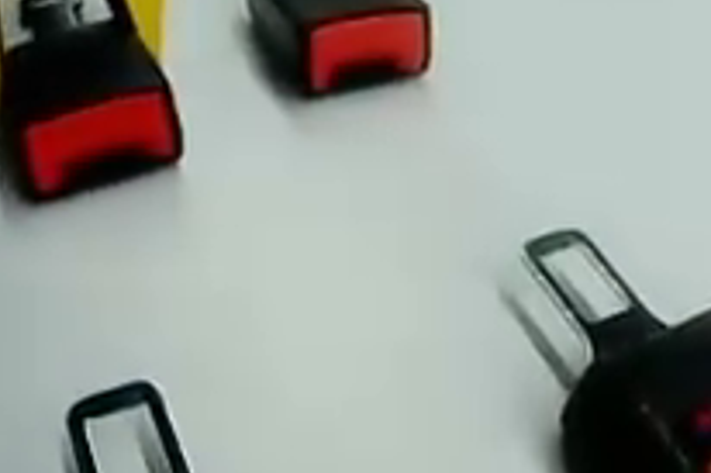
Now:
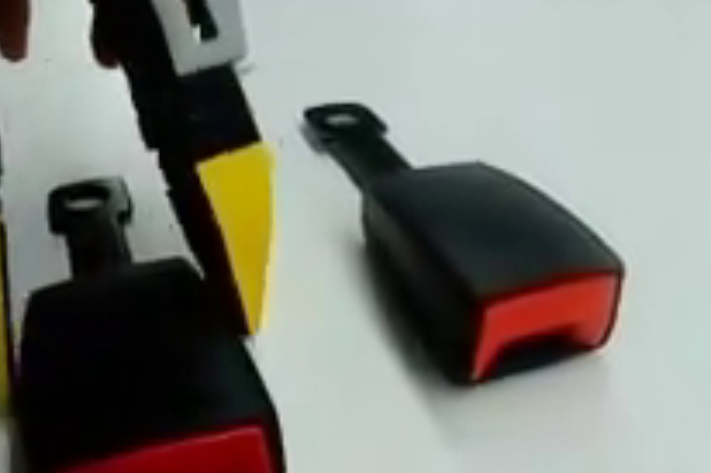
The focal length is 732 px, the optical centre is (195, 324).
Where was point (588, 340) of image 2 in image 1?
[409, 67]
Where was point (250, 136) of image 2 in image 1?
out of view
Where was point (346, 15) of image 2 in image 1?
out of view
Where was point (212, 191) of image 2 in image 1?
out of view
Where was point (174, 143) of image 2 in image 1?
out of view
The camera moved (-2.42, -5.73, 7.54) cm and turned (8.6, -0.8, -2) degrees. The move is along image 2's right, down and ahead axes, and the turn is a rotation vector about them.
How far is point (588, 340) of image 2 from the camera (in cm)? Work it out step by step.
Match in image 1: (409, 67)
Lens distortion: too large to triangulate
Depth ~ 18.2 cm
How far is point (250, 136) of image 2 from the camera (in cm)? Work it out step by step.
Match in image 1: out of view, so can't triangulate
Depth ~ 19.0 cm
